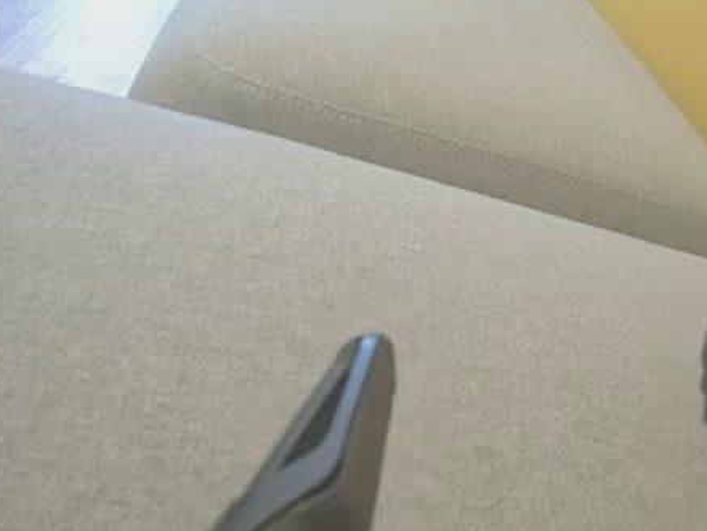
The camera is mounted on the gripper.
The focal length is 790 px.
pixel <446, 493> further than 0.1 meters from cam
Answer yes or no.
yes
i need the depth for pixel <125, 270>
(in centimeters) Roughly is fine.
It's about 31 centimeters away.
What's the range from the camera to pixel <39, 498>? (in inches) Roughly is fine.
Looks like 9 inches.
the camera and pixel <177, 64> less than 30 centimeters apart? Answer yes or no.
no
